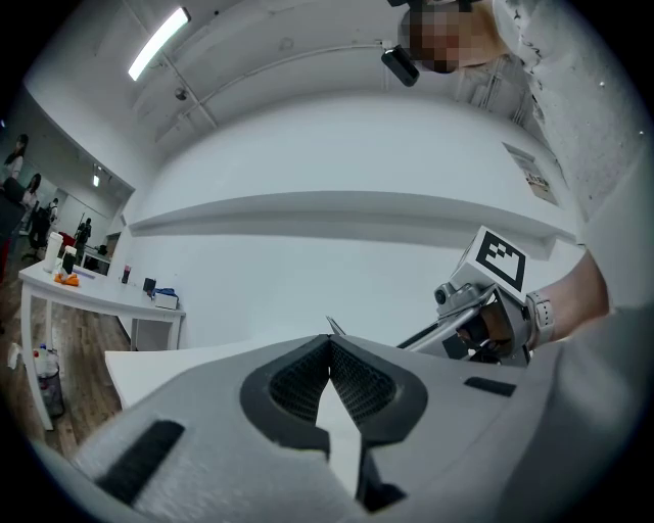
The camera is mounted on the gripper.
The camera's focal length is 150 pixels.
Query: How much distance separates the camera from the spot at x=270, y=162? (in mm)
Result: 850
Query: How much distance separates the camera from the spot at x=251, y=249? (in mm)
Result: 850
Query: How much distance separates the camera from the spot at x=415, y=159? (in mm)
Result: 657
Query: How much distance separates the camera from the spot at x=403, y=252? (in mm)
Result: 683
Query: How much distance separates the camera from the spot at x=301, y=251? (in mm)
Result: 782
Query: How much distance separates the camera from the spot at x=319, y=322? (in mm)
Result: 657
